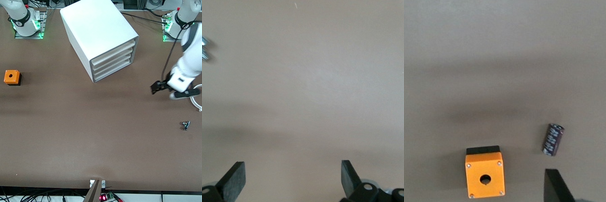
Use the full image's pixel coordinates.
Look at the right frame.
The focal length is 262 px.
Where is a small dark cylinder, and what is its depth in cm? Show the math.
Location: (552, 138)
Edge pixels: (547, 154), (557, 124)
Apparent span = √((557 - 547)² + (154 - 124)²) = 32 px
Actual span ≈ 6.6 cm
Distance = focal length × actual span / apparent span = 262 × 6.6 / 32 = 54.0 cm
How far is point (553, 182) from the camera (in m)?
0.131
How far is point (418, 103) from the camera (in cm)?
53.1
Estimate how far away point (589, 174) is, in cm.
58.4
